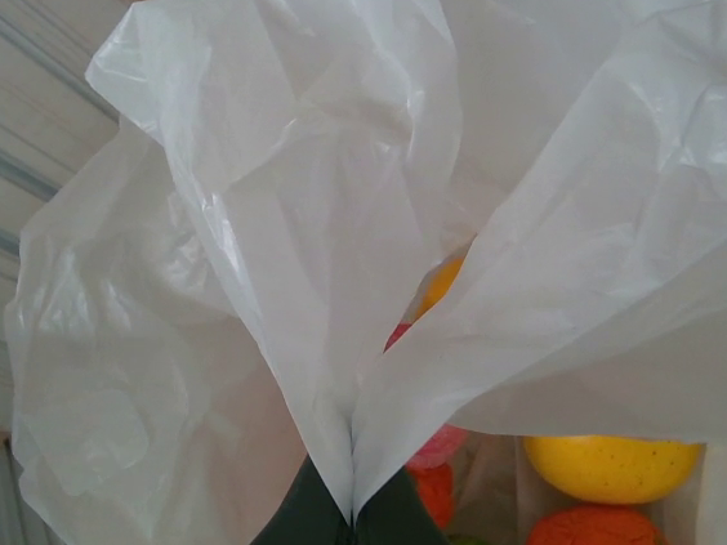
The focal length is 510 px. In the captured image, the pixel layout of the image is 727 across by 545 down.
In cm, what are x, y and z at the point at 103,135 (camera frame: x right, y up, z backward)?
(-28.9, 15.2, -55.1)

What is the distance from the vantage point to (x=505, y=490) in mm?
279

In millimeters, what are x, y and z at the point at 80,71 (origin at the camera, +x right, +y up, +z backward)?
(-294, 209, -512)

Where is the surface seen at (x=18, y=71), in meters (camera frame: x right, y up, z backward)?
(-0.338, 0.197, -0.481)

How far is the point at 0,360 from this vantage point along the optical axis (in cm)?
57.8

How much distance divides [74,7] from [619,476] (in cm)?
59.3

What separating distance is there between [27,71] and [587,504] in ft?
1.926

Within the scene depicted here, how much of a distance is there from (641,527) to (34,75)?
604 mm

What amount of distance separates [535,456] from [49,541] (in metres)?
0.493

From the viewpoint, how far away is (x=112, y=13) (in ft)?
1.670

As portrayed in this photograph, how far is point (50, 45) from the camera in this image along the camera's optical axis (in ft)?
1.602

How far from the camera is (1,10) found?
45.5cm

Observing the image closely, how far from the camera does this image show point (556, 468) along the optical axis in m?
0.228

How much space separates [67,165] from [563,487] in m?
0.559

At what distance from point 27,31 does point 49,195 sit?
16.4cm

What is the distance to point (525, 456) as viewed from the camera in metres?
0.275

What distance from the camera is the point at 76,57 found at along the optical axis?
0.506 m

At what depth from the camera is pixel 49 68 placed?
495 millimetres
